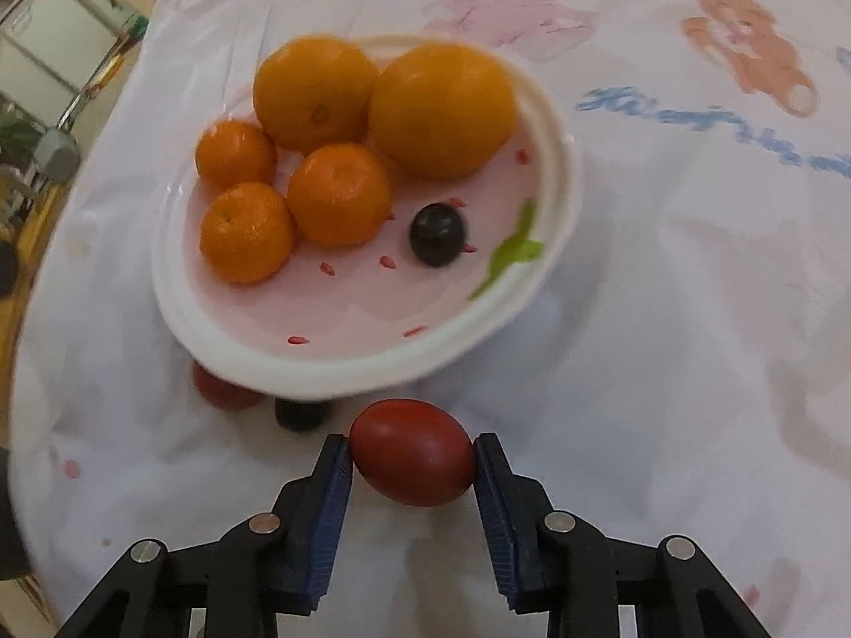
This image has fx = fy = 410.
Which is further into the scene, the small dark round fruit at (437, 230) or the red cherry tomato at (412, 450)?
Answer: The small dark round fruit
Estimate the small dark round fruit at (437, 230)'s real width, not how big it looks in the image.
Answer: 2 cm
